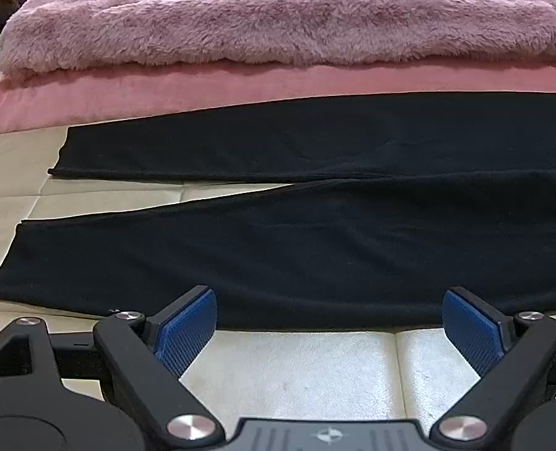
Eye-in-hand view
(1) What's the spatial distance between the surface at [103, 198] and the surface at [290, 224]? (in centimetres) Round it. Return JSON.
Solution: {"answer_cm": 22}
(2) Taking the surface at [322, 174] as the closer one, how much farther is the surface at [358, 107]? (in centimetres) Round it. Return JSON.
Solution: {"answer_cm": 8}
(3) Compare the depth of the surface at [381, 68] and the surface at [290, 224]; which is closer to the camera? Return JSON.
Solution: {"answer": "surface at [290, 224]"}
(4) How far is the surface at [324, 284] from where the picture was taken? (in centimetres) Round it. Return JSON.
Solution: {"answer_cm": 38}
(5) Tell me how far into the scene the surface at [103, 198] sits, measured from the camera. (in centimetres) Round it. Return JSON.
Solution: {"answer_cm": 49}
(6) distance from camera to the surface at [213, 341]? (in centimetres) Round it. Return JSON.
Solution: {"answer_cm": 35}
